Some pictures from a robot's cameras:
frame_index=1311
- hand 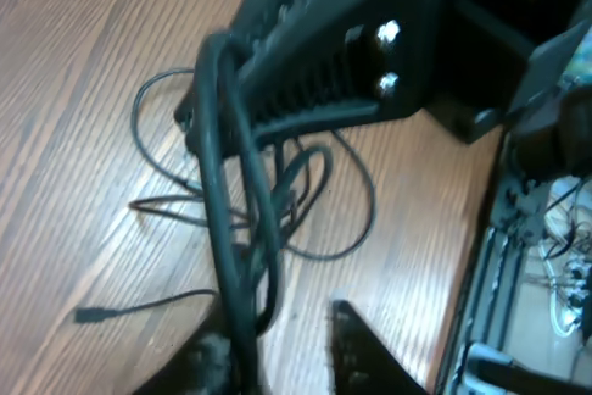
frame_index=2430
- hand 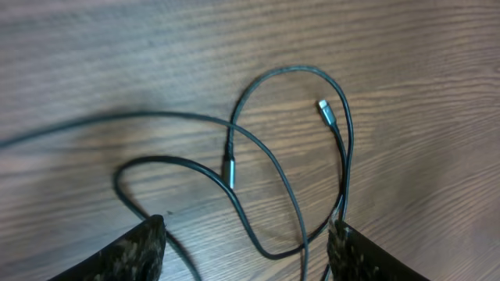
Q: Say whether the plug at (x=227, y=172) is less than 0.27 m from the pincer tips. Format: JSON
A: {"value": true}
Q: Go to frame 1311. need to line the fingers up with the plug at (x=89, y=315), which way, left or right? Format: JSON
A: {"value": "left"}
